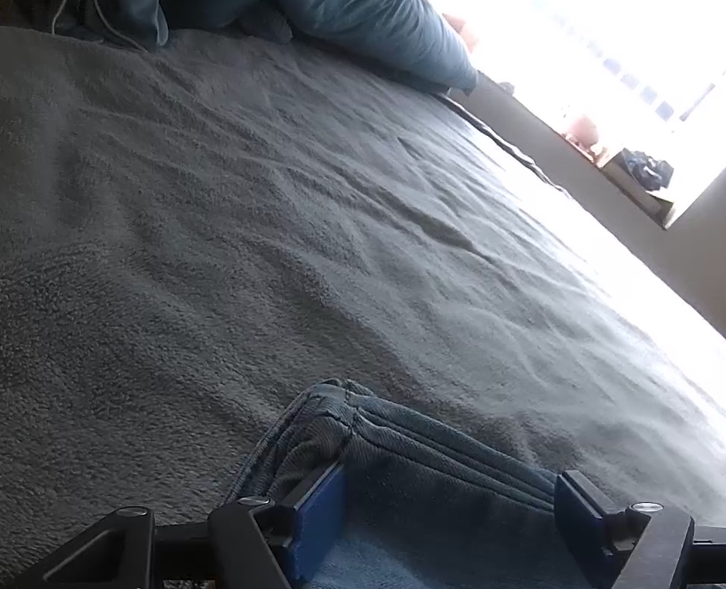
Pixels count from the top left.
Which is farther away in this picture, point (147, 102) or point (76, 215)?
point (147, 102)

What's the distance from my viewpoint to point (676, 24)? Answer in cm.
228.3 centimeters

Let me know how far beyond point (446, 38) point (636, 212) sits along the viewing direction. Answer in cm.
100.1 centimeters

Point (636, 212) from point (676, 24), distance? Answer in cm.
115.5 centimeters

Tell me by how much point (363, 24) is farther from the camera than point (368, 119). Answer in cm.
12.9 centimeters

